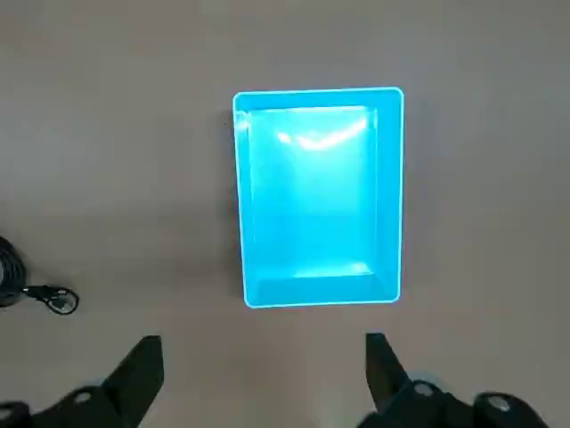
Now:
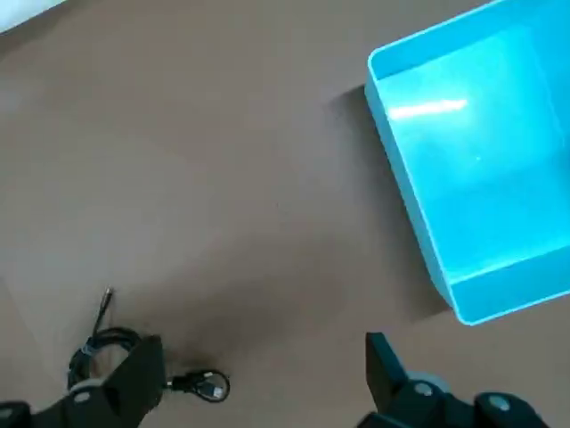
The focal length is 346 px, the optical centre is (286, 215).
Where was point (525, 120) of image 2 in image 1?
[355, 177]
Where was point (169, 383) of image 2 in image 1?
[25, 290]
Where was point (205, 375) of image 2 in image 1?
[59, 292]
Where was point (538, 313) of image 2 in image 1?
[321, 316]
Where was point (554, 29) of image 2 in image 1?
[384, 120]
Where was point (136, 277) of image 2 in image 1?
[22, 198]
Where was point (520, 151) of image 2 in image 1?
[345, 198]
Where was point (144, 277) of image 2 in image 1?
[29, 200]
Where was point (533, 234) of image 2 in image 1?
[336, 260]
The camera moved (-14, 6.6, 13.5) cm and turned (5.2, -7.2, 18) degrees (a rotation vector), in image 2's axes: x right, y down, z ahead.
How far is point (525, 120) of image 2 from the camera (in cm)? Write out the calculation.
Match in image 1: (355, 177)
Lens distortion: small
Without the rotation = (355, 177) rotated by (-5.2, 7.2, -18) degrees = (389, 181)
Shift in x = 389 - 525 = -136 px
Pixels from centre = 389 - 286 = 103 px
Depth = (focal length · move right - pixels from centre · move ahead) / shift = (346 · (-14) - 103 · 13.5) / (-136) = (-4844 - 1390.5) / (-136) = -6234.5 / (-136) = 45.8 cm
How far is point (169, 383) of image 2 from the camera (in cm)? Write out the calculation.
Match in image 1: (25, 290)
Lens distortion: small
Without the rotation = (25, 290) rotated by (-5.2, 7.2, -18) degrees = (118, 384)
Shift in x = 118 - 169 = -51 px
Pixels from centre = 118 - 286 = -168 px
Depth = (focal length · move right - pixels from centre · move ahead) / shift = (346 · (-14) - (-168) · 13.5) / (-51) = (-4844 - (-2268)) / (-51) = -2576 / (-51) = 50.5 cm
